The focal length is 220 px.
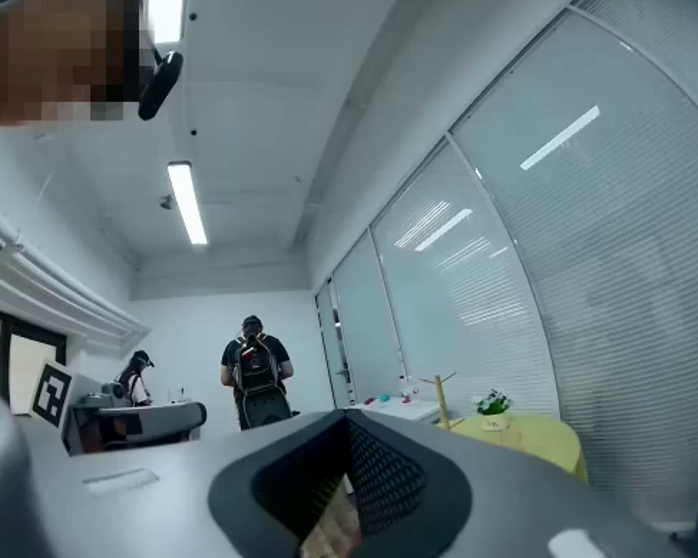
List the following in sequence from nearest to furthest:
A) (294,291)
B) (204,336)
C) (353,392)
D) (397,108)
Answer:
(397,108), (353,392), (204,336), (294,291)

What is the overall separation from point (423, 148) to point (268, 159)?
176.3 centimetres

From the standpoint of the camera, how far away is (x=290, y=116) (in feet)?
6.174

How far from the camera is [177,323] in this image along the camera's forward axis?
9.362 feet

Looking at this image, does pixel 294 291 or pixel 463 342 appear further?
pixel 294 291

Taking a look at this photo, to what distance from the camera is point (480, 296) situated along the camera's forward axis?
1095 millimetres

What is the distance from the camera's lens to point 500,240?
98.1 cm

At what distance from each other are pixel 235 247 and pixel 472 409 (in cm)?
413.4

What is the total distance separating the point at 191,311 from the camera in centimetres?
301.4

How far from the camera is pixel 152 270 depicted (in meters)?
2.983

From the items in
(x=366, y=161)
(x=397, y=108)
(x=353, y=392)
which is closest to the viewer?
(x=397, y=108)

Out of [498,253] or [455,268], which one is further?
[455,268]

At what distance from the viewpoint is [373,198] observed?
6.609 ft

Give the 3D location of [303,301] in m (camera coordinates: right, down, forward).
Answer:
(-0.825, 0.405, 3.809)

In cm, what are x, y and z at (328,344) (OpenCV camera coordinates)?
(-32.6, 105.4, 334.3)

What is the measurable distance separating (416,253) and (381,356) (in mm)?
1037

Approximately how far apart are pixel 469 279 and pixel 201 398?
11.942ft

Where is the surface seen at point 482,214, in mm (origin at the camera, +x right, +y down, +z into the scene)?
(728, -368, 1070)

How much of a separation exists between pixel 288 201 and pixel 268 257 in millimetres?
1286

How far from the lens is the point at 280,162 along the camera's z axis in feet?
7.826

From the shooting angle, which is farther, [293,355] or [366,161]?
[293,355]

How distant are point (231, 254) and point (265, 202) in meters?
1.316

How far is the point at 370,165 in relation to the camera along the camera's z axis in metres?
2.035
